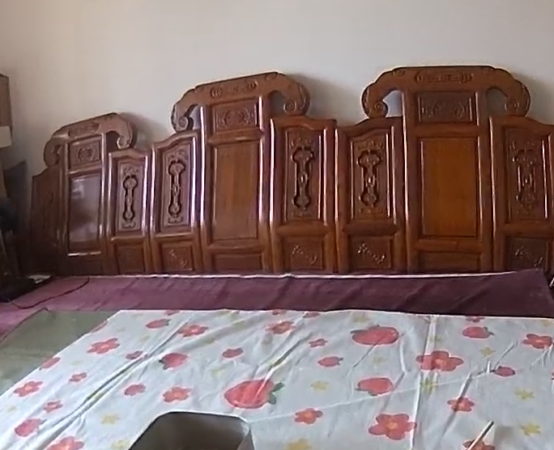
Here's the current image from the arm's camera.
Prompt: Check whether the distance from the camera to point (51,218) exceeds 4ft. (yes/no)
Response: yes

Prompt: Identify whichever of point (2,125) and point (367,180) lies farther from the camera.
Response: point (2,125)

Prompt: what is distance between point (2,125) and point (51,218)
Answer in feet.
Response: 1.9

Prompt: depth of point (282,364)
Answer in feet.
Response: 2.4

Prompt: Guess how far point (245,142) is from the lens. Answer in feet.
Response: 5.7

